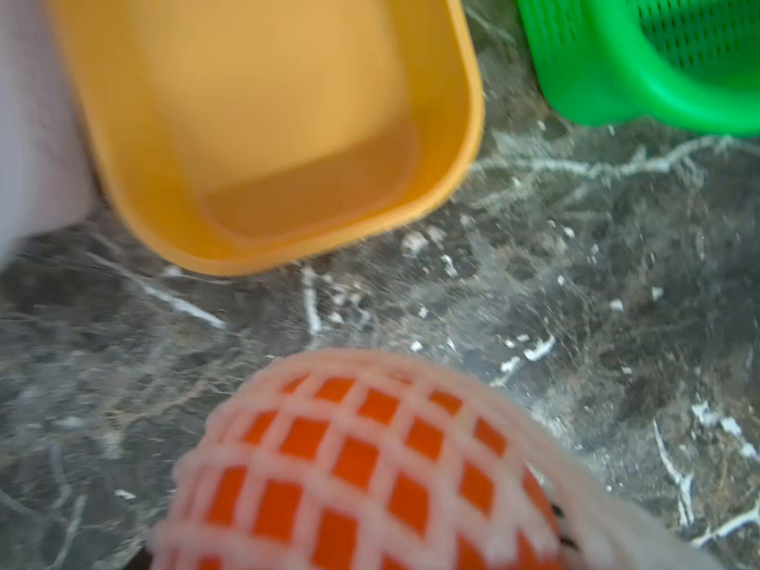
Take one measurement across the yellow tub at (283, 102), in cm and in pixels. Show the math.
Actual size ≈ 16.3 cm
Edges: (86, 118), (482, 118)
Apparent size = 482 - 86 = 396 px
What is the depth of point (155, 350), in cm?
21.9
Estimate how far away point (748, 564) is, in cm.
25.1
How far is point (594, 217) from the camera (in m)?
0.237
